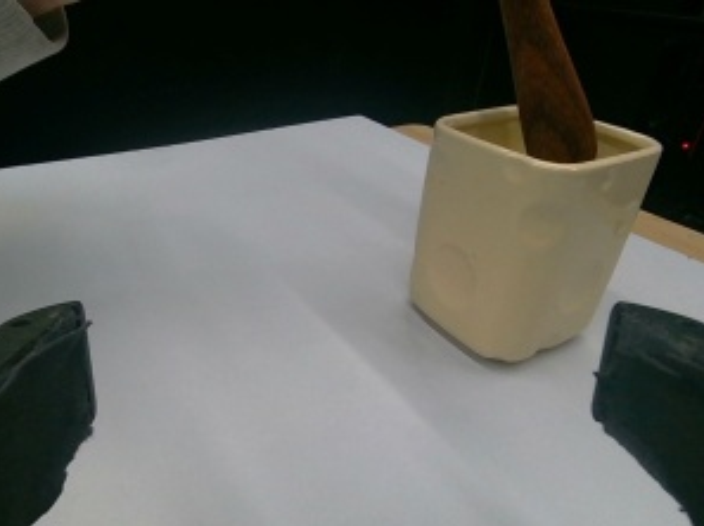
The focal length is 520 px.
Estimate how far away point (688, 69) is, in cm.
155.6
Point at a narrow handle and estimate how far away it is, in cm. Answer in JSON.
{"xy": [555, 112], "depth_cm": 22.5}
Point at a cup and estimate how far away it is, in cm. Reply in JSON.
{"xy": [527, 219], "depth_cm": 21.7}
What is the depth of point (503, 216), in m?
0.223
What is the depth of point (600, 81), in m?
1.437
